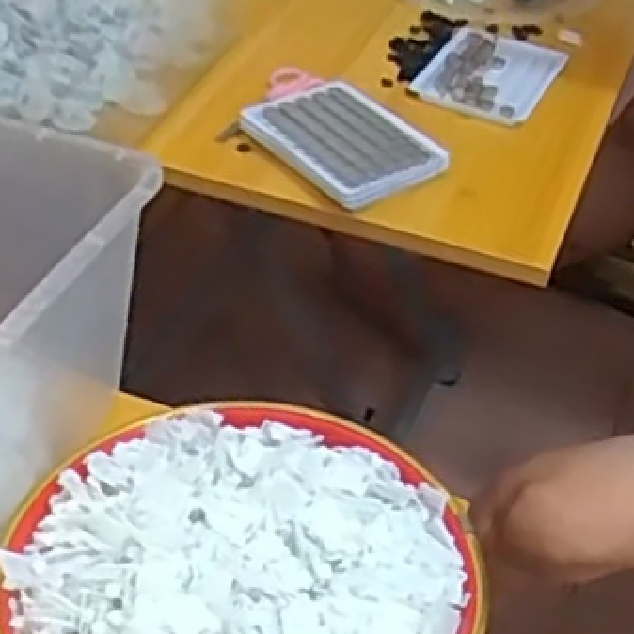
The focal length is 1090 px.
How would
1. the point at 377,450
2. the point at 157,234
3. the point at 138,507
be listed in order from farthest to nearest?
the point at 157,234 > the point at 377,450 > the point at 138,507

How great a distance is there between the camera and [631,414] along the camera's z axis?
4.496 feet

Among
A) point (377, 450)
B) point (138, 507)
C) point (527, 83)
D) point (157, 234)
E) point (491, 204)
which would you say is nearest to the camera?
point (138, 507)

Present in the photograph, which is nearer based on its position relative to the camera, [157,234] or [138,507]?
[138,507]

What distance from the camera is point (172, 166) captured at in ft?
2.578

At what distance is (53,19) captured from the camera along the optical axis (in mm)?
848

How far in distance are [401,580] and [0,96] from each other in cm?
49.4

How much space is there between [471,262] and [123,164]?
290mm

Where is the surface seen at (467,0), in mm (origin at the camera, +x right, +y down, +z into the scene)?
(132, -274, 981)

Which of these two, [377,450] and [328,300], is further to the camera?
[328,300]

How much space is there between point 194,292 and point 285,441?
0.766 metres

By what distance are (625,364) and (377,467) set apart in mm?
934

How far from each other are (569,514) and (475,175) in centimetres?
25.1

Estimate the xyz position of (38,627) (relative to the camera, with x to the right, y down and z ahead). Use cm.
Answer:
(-12.0, 13.4, 46.2)

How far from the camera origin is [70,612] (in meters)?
0.463

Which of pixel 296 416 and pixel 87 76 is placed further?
pixel 87 76

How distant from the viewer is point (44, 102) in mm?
809

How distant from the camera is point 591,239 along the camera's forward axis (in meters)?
1.254

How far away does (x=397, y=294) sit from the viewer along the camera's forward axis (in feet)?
4.386

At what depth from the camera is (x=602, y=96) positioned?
907mm

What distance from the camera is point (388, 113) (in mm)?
815

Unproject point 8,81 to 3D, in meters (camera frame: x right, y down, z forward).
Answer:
(-0.223, -0.169, 0.816)

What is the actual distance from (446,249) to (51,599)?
0.386 m
